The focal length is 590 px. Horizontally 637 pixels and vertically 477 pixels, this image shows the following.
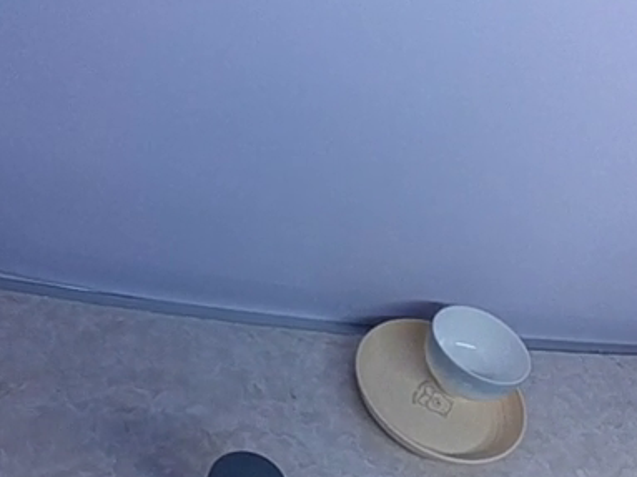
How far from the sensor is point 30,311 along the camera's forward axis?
1.736ft

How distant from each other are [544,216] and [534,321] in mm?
184

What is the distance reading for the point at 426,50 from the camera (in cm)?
51.0

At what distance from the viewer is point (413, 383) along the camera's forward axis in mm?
618

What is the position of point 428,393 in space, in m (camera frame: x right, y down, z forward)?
(0.116, 0.167, 0.610)

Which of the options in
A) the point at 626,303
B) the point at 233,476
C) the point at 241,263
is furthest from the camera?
the point at 626,303

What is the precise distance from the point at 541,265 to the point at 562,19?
319 millimetres

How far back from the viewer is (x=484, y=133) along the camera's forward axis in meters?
0.575

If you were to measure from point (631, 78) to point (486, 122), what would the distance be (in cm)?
17.9

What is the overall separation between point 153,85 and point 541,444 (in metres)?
0.549

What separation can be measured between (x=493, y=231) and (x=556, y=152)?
0.118 meters

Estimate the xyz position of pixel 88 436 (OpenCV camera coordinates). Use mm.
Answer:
(-193, 162, 446)

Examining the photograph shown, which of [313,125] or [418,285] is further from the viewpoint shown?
[418,285]

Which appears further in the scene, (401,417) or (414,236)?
(414,236)

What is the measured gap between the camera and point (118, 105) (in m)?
0.490

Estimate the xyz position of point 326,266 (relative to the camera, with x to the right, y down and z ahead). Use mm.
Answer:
(9, 31, 642)

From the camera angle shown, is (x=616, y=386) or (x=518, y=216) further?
(x=616, y=386)

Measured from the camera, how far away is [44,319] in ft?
1.729

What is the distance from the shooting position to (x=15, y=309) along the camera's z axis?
522 millimetres

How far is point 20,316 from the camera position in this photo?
0.519 metres

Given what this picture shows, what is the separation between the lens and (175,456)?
1.513 feet

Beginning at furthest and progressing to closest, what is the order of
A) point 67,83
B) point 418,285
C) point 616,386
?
point 616,386 > point 418,285 > point 67,83

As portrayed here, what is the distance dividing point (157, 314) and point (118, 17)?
29.4cm
